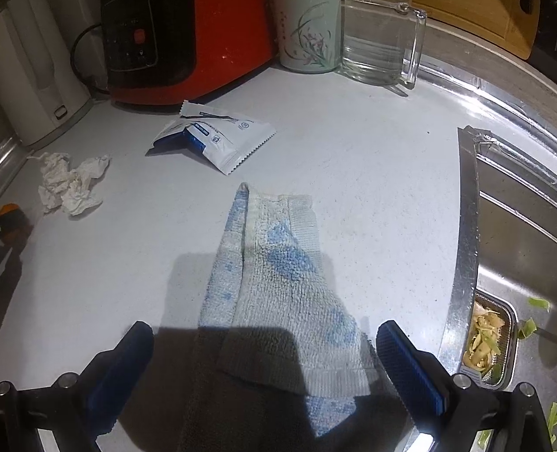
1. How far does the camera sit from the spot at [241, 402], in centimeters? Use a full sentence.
From the viewpoint of this photo, the spot at [241, 402] is 10.0 cm away.
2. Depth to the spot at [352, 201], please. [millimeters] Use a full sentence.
In camera coordinates, the spot at [352, 201] has a depth of 179 mm.
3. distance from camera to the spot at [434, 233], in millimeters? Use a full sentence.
The spot at [434, 233] lies at roughly 161 mm from the camera.
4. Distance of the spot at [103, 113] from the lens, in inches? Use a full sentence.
The spot at [103, 113] is at a depth of 12.3 in.
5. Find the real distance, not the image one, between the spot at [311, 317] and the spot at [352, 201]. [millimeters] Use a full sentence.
The Euclidean distance from the spot at [311, 317] to the spot at [352, 201] measures 90 mm.
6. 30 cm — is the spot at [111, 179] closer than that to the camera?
yes
